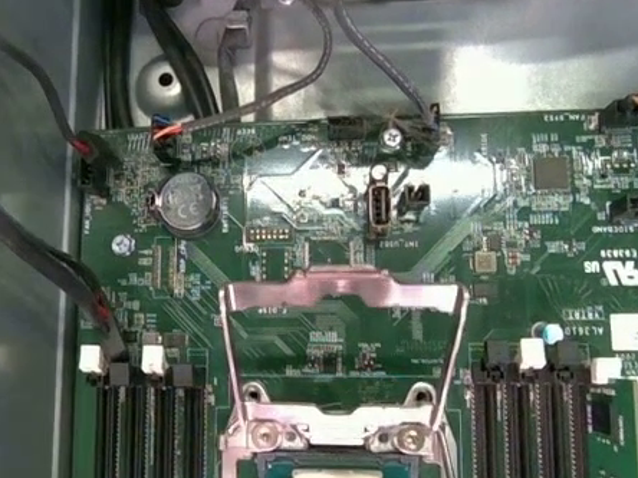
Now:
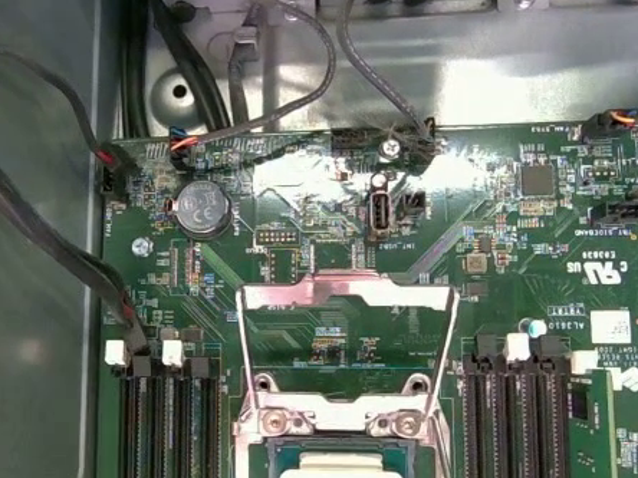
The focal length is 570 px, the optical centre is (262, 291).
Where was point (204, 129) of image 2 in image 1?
[191, 118]
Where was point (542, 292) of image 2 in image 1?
[557, 294]
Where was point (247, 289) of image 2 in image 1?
[233, 287]
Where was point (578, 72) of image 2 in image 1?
[594, 58]
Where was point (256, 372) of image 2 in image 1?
[245, 381]
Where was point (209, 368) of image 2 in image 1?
[193, 376]
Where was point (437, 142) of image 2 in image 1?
[442, 131]
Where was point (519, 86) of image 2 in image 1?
[530, 73]
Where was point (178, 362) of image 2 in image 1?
[160, 370]
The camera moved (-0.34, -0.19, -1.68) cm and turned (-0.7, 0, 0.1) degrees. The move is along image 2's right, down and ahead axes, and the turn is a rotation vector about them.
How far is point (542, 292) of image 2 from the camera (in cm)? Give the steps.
In image 1: (557, 294)
Lens distortion: small
With the camera's turn undone = (557, 294) rotated by (0.7, 0, -0.1) degrees = (557, 287)
Disparity in x = 557 - 542 = 15 px
Pixels from centre = 557 - 262 = 295 px
Depth = (focal length * move right - pixels from centre * move ahead) / disparity = (570 * (-0.34) - 295 * (-1.68)) / 15 = (-193.8 - (-495.6)) / 15 = 301.8 / 15 = 20.1 cm
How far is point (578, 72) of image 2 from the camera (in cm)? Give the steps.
In image 1: (594, 58)
Lens distortion: small
With the camera's turn undone = (594, 58) rotated by (0.7, 0, -0.1) degrees = (595, 49)
Disparity in y = 49 - 72 = -23 px
Pixels from centre = 49 - 291 = -242 px
Depth = (focal length * move down - pixels from centre * move ahead) / disparity = (570 * (-0.19) - (-242) * (-1.68)) / (-23) = (-108.3 - 406.56) / (-23) = -514.86 / (-23) = 22.4 cm
